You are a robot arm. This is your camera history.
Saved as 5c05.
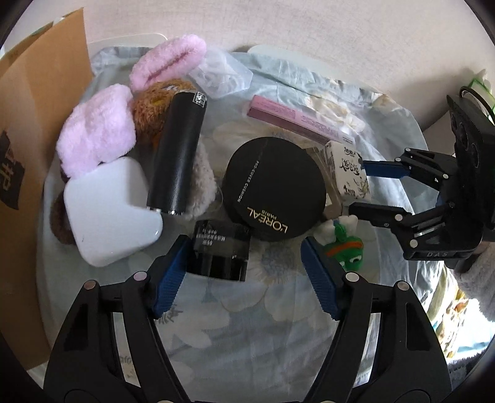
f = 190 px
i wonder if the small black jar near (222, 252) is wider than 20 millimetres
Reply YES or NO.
YES
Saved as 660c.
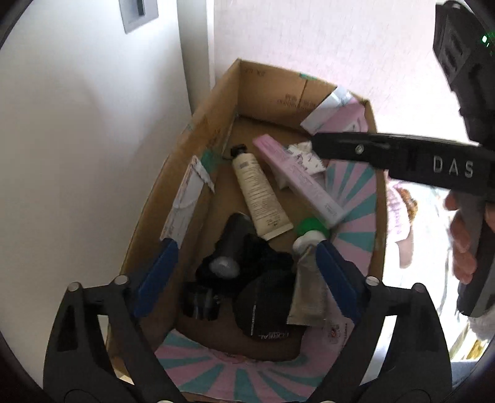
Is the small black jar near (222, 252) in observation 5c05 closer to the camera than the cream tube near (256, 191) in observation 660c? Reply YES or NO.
YES
